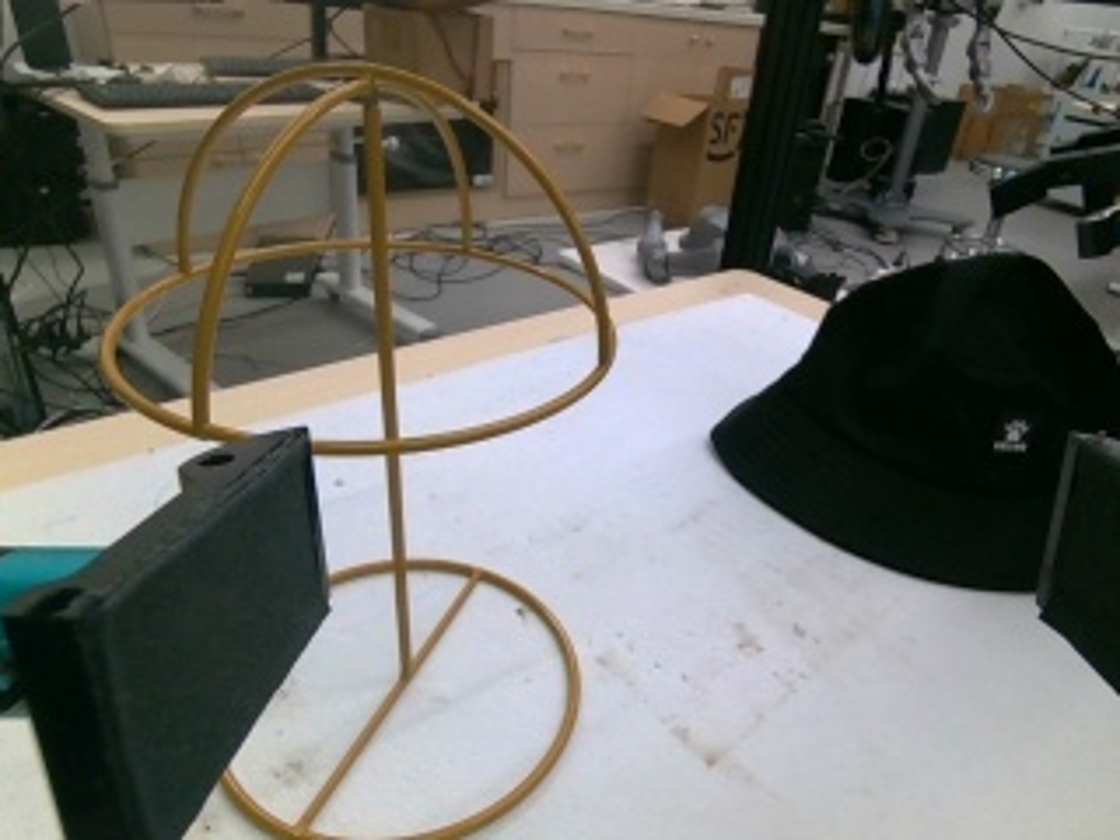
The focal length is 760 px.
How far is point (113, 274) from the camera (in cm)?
167.4
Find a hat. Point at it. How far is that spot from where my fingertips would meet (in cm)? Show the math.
Where the fingertips would meet: at (670, 470), depth ≈ 11.4 cm
Hat: at (897, 446), depth ≈ 51.0 cm
Ahead = object depth - fingertip depth = 51.0 - 11.4 = 39.6 cm
Right of the fingertips ≈ 18.6 cm
Down from the fingertips ≈ 1.0 cm
Total distance = √(ahead² + right² + down²) = √(39.6² + 18.6² + 1.0²) = 43.8 cm
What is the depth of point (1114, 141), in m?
0.465
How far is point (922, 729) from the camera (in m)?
0.355
